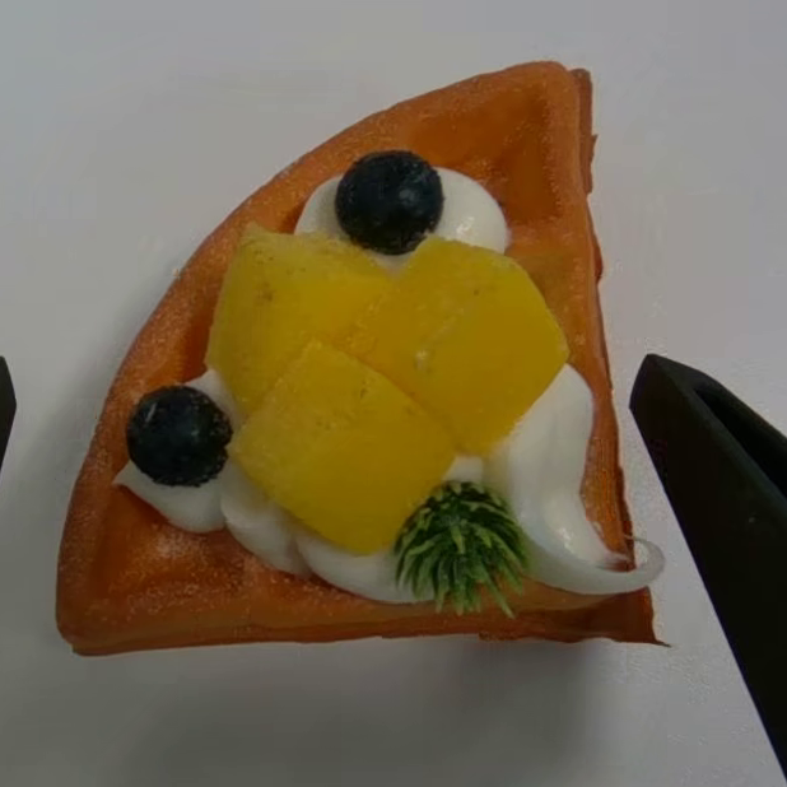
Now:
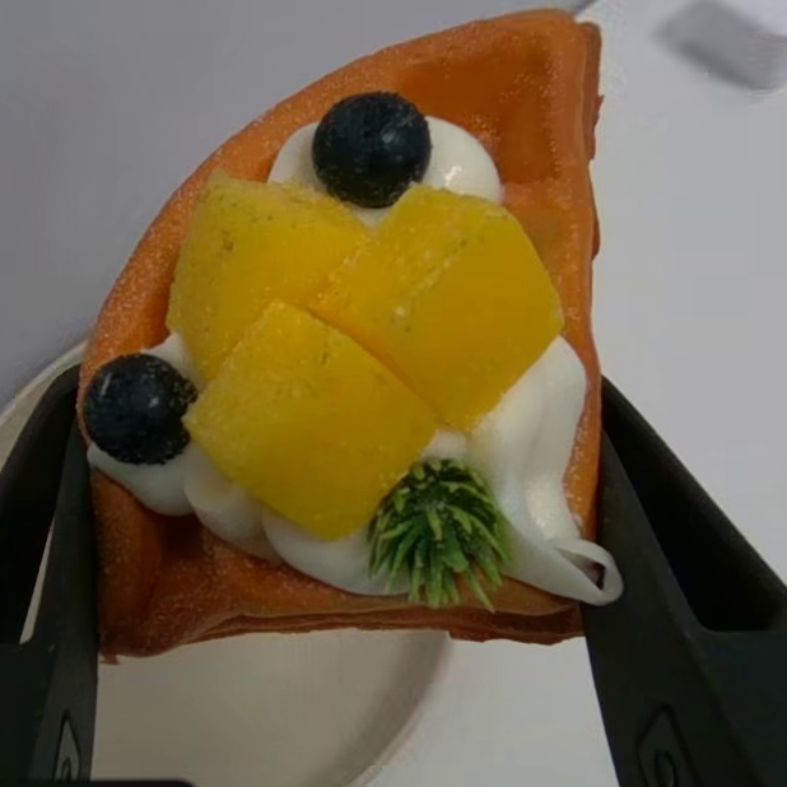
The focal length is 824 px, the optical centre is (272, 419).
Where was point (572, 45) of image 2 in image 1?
moved
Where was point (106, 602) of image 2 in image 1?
on the gripper
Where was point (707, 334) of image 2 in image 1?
[293, 119]
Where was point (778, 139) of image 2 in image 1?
out of view
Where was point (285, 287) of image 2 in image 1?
moved
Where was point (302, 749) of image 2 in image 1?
out of view
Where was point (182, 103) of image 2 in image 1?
out of view
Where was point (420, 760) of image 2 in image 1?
out of view
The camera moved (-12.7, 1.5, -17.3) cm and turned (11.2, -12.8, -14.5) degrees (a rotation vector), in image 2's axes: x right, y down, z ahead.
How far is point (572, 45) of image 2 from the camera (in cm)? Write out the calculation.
In image 1: it moved, so can't triangulate
Depth ≈ 10.4 cm
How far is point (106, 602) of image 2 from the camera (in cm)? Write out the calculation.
In image 1: it moves with the camera, so can't triangulate
Depth ≈ 10.6 cm
